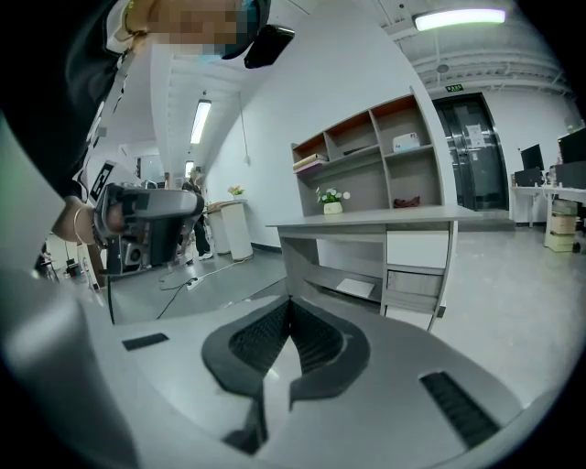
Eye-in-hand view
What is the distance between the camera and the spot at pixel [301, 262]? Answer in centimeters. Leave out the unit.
104
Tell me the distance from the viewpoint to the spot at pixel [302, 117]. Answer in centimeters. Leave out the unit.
100
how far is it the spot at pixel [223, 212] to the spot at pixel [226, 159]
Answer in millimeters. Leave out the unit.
1440
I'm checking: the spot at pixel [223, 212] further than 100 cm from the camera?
Yep
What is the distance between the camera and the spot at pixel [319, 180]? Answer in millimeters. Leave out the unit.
1050
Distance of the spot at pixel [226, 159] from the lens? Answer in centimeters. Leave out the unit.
240
